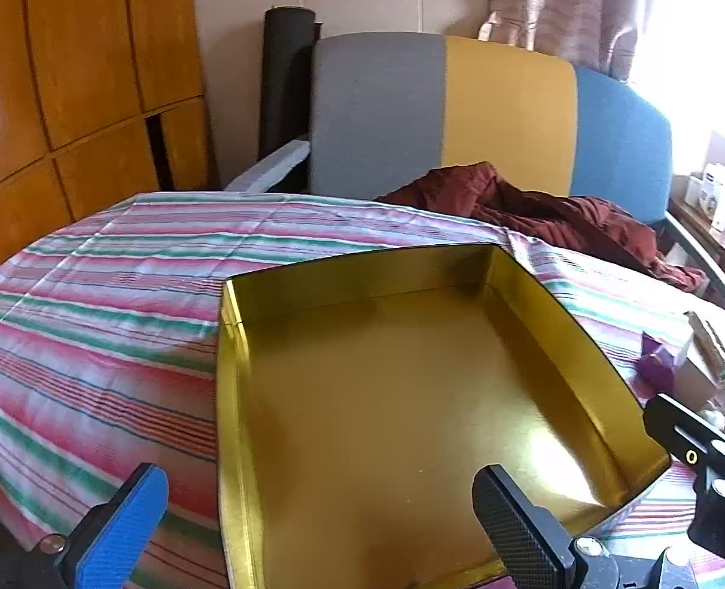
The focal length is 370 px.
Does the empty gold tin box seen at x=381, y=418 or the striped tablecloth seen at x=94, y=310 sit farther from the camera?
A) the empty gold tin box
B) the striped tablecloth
B) the striped tablecloth

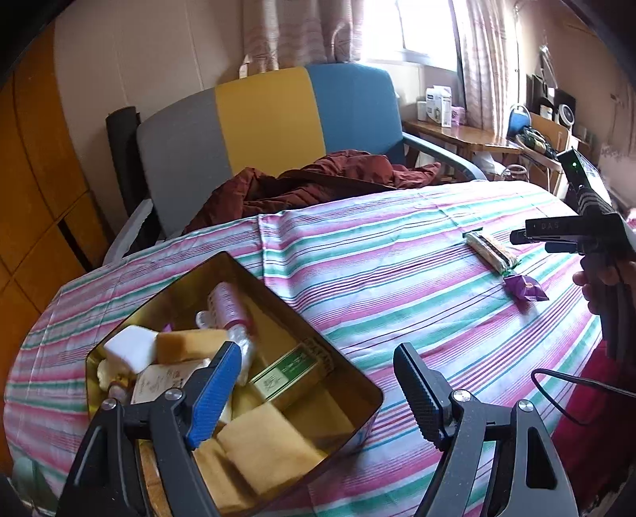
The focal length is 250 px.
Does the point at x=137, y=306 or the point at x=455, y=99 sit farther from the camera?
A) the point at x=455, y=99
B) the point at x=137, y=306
A) the point at x=455, y=99

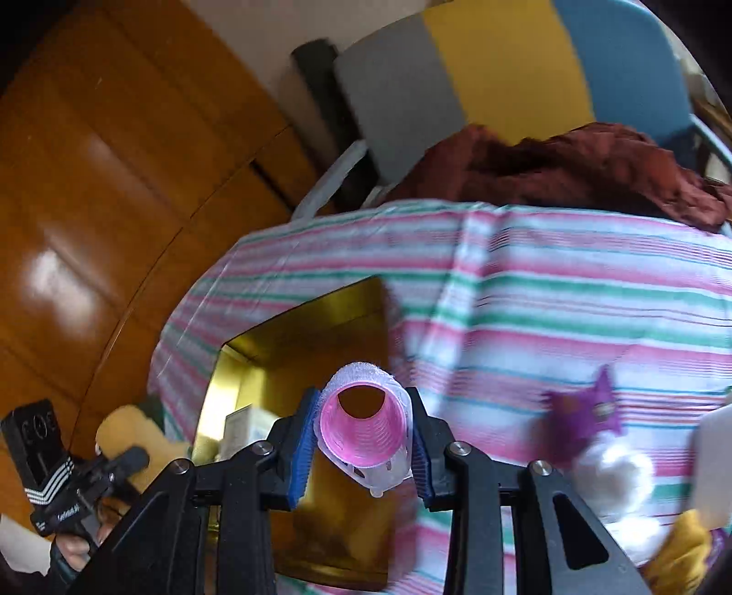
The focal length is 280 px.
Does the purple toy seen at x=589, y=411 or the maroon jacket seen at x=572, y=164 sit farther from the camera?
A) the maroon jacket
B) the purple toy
A) the maroon jacket

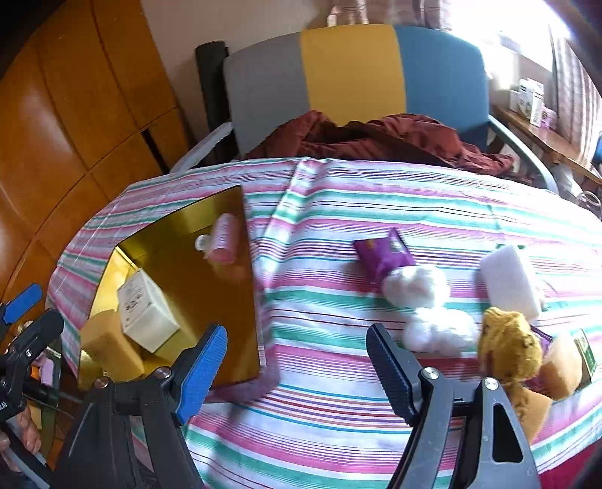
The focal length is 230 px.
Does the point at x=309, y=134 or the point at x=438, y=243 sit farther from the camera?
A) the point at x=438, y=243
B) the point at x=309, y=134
B) the point at x=309, y=134

